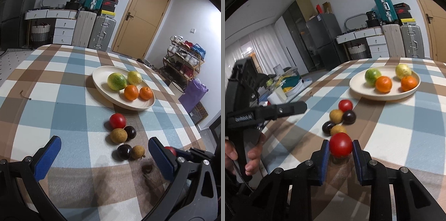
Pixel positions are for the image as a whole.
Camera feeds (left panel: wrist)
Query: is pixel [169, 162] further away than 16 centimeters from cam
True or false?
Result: False
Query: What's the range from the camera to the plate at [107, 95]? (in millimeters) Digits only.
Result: 224
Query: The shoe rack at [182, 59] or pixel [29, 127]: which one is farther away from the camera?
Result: shoe rack at [182, 59]
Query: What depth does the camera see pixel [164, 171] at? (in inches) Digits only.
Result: 2.8
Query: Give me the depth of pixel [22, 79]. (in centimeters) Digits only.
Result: 19.5
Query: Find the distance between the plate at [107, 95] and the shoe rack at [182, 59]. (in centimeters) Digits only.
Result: 167.7
